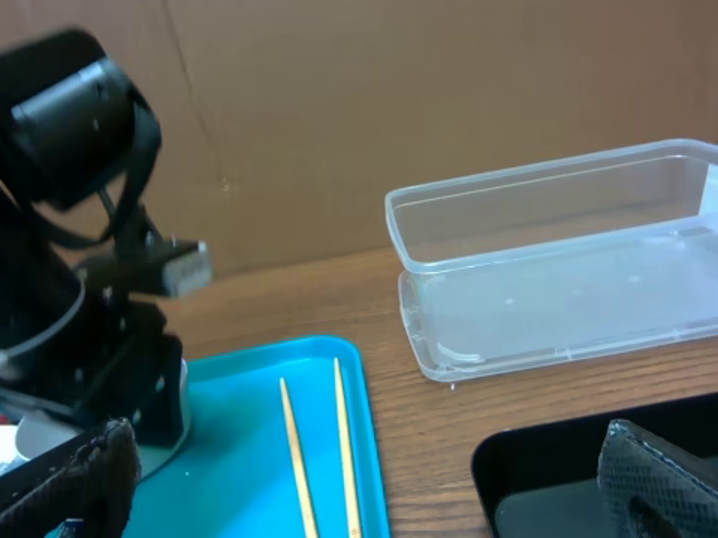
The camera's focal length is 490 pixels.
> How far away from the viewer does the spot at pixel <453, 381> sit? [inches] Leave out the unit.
15.0
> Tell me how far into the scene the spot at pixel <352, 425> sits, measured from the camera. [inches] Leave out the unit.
13.8
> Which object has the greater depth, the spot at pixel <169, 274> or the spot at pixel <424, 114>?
spot at pixel <424, 114>
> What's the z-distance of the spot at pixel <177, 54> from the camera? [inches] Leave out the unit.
20.7
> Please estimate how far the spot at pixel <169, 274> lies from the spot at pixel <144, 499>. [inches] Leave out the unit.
6.2
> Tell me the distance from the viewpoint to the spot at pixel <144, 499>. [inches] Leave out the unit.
12.8
